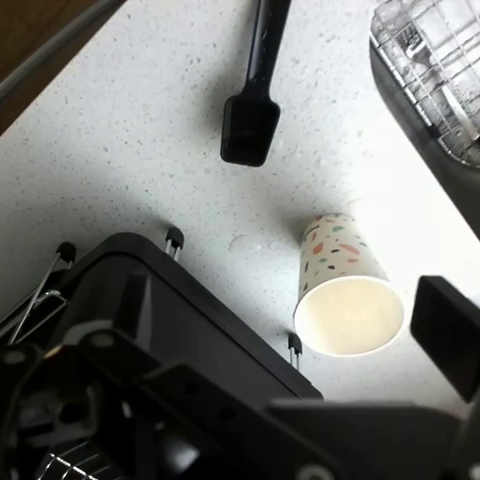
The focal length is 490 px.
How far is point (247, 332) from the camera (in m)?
0.472
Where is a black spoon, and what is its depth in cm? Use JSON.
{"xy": [252, 112], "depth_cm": 38.4}
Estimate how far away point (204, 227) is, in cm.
48.8
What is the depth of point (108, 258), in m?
0.406
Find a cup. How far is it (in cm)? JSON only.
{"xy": [349, 311], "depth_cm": 40.8}
